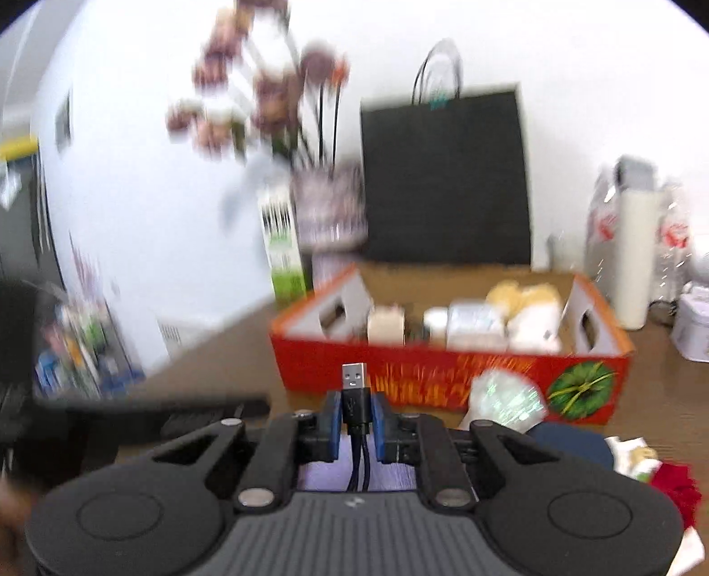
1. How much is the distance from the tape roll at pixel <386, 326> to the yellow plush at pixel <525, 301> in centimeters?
16.7
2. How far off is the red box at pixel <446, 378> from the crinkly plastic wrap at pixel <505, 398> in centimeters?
6.1
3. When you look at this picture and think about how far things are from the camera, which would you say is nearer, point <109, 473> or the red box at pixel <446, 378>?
point <109, 473>
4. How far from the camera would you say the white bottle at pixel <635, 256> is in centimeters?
31.7
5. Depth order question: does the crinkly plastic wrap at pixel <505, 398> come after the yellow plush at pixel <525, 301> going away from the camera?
No
